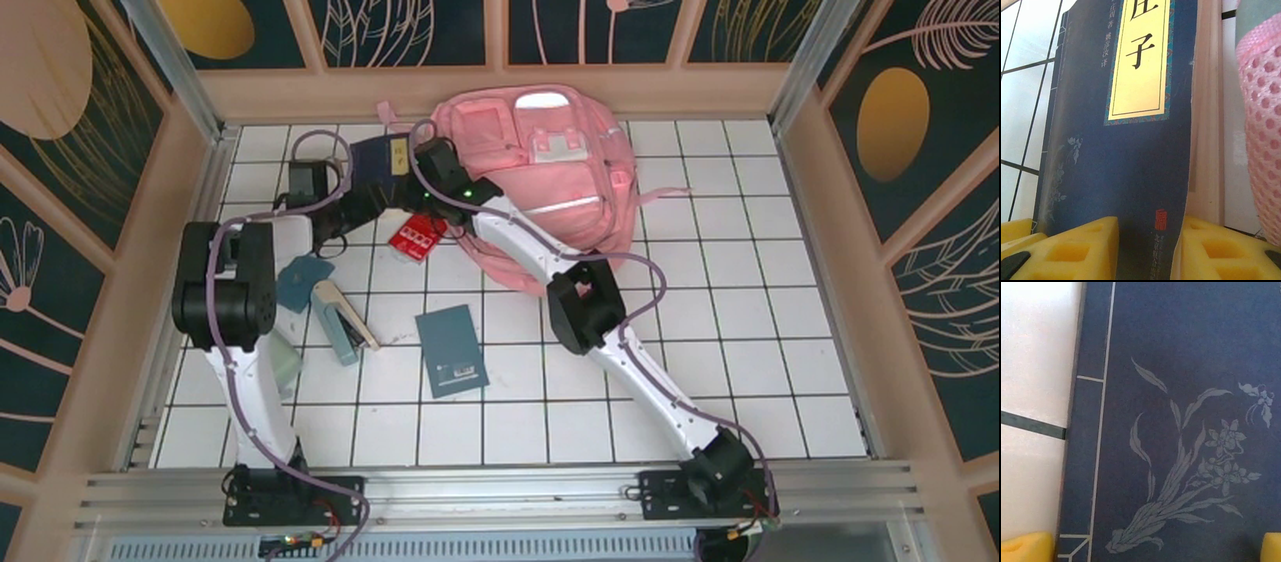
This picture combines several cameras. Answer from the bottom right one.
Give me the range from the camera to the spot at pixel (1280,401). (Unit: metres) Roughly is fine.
0.12 m.
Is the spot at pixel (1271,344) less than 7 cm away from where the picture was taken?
No.
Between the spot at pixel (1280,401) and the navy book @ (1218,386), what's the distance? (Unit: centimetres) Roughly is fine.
3 cm.
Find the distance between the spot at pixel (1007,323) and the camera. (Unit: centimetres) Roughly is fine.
10 cm.
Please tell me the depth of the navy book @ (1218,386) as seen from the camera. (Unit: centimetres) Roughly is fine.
11 cm.
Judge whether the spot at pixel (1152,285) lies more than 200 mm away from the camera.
No.
